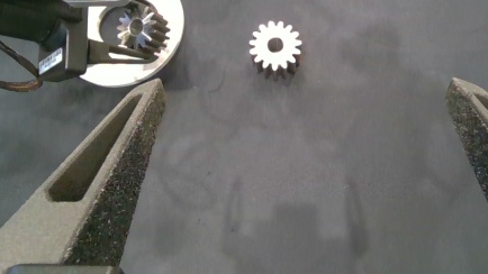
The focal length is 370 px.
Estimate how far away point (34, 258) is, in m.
0.066
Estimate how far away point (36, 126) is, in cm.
37.4
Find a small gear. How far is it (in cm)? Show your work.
Location: (274, 51)
Edge pixels: (276, 24), (276, 78)
Apparent span = 78 - 24 = 54 px
Actual span: about 5.2 cm
Distance = focal length * actual span / apparent span = 370 * 5.2 / 54 = 35.6 cm
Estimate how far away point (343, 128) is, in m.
0.356
